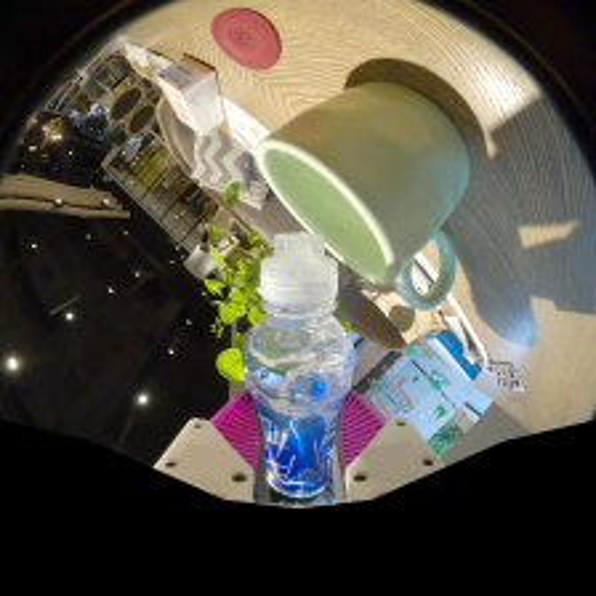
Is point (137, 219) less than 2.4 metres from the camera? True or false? False
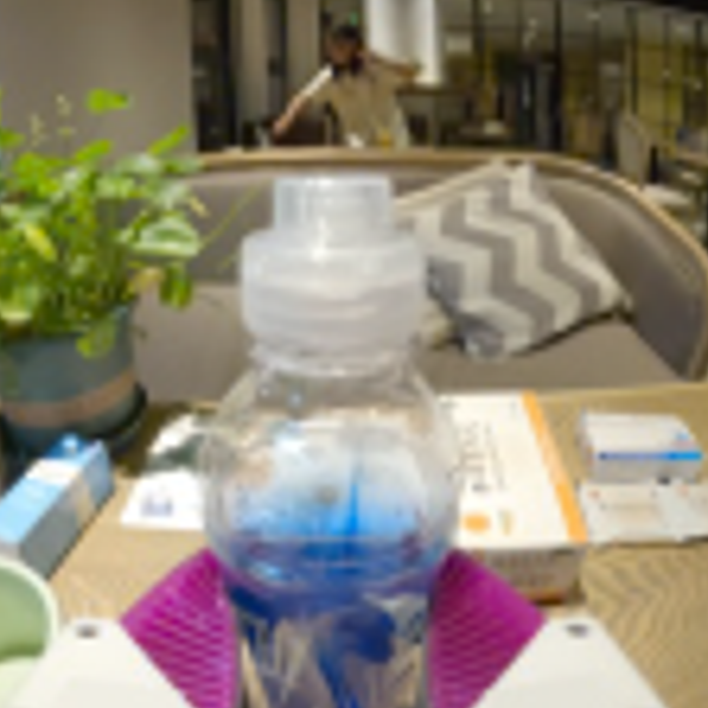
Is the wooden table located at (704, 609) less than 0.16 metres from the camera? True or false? False
